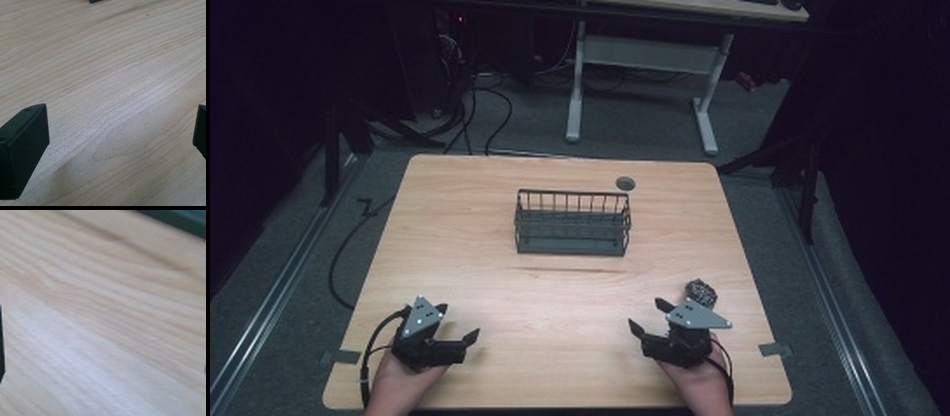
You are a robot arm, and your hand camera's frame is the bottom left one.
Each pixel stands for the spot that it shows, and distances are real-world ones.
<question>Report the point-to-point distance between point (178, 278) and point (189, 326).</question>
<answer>1.5 in</answer>
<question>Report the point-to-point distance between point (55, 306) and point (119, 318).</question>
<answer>1.5 in</answer>
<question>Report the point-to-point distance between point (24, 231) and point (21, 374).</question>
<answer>4.6 in</answer>
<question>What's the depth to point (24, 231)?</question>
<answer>9.4 in</answer>
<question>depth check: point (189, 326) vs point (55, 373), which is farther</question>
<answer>point (189, 326)</answer>
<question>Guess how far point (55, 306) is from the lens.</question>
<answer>7.6 in</answer>
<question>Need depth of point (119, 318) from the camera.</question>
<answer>7.5 in</answer>
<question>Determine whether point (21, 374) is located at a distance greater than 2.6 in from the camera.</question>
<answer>yep</answer>
